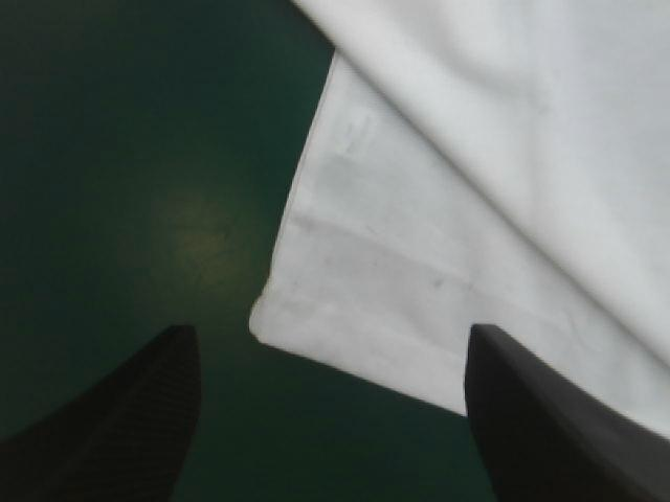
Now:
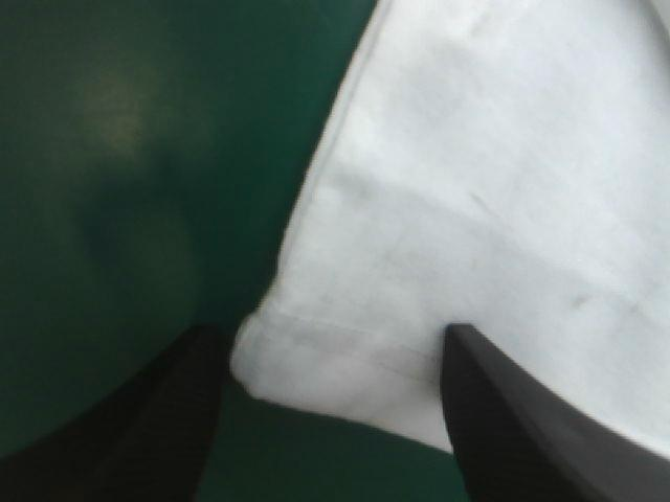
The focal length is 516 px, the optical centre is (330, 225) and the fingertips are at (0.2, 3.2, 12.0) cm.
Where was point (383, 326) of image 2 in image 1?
[329, 300]
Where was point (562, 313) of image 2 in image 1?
[430, 291]
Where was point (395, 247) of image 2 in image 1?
[330, 255]
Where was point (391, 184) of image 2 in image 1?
[323, 222]
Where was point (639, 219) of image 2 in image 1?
[457, 234]
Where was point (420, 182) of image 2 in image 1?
[338, 220]
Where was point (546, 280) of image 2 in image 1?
[415, 271]
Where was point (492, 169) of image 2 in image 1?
[373, 212]
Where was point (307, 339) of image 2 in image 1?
[287, 307]
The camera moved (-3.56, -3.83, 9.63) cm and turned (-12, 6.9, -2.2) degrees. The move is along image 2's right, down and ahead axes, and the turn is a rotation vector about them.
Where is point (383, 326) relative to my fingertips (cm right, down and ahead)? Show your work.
Match in image 1: (329, 300)
Lens distortion: small
Without the rotation = (329, 300) rotated by (12, -6.9, 2.2) degrees = (266, 190)
Disparity in y = 190 − 326 = -136 px
Pixels from centre = 190 − 225 = -35 px
Depth = (focal length × move down − pixels from centre × move ahead) ÷ disparity = (516 × (-3.83) − (-35) × 9.63) ÷ (-136) = (-1976.28 − (-337.05)) ÷ (-136) = -1639.23 ÷ (-136) = 12.1 cm
Right of the camera = (x − centre x) × depth ÷ focal length = (383 − 330) × 12.1 ÷ 516 = 1.2 cm
Down from the camera = (y − centre y) × depth ÷ focal length = (326 − 225) × 12.1 ÷ 516 = 2.4 cm
Offset = (right, down, depth) − fingertips = (1.2, 2.4, 12.1) − (0.2, 3.2, 12.0) = (1.0, -0.8, 0.1) cm
Between the fingers? yes
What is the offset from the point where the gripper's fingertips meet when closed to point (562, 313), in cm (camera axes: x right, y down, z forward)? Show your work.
Match in image 1: (430, 291)
Lens distortion: small
Without the rotation = (430, 291) rotated by (12, -6.9, 2.2) degrees = (366, 185)
Disparity in x = 366 − 562 = -196 px
Pixels from centre = 366 − 330 = 36 px
Depth = (focal length × move right − pixels from centre × move ahead) ÷ disparity = (516 × (-3.56) − 36 × 9.63) ÷ (-196) = (-1836.96 − 346.68) ÷ (-196) = -2183.64 ÷ (-196) = 11.1 cm
Right of the camera = (x − centre x) × depth ÷ focal length = (562 − 330) × 11.1 ÷ 516 = 5.0 cm
Down from the camera = (y − centre y) × depth ÷ focal length = (313 − 225) × 11.1 ÷ 516 = 1.9 cm
Offset = (right, down, depth) − fingertips = (5.0, 1.9, 11.1) − (0.2, 3.2, 12.0) = (4.8, -1.3, -0.9) cm
Between the fingers? maybe
